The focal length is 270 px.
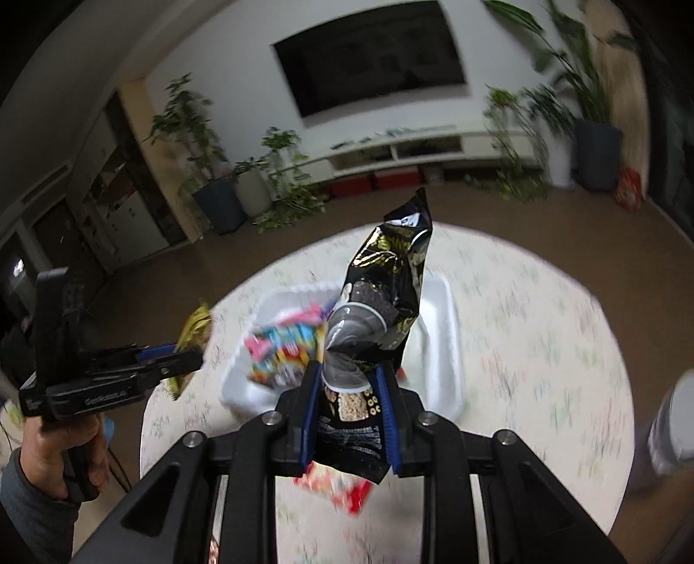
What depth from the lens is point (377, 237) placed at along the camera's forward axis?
112 mm

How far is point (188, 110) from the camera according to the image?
1528 millimetres

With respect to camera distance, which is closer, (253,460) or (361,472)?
(253,460)

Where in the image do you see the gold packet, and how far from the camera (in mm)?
(195, 329), 219 mm

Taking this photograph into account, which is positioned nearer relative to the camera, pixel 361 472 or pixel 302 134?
pixel 361 472

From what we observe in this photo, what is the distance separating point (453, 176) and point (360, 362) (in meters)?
2.020

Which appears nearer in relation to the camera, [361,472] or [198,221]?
[361,472]

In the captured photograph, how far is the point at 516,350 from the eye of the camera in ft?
0.761

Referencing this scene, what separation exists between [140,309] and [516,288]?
2569 millimetres

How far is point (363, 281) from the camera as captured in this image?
0.105 metres

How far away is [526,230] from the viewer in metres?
1.089

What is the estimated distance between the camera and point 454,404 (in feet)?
0.628

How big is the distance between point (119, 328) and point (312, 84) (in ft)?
8.536

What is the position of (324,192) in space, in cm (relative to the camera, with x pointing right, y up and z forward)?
(-18.2, 86.3, 199.7)

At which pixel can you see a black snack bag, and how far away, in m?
[386, 286], 0.106 m

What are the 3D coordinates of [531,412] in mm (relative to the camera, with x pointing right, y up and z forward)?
(165, -99, 181)

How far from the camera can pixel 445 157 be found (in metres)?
1.496

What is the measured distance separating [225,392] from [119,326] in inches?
98.60

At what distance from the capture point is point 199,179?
1996mm
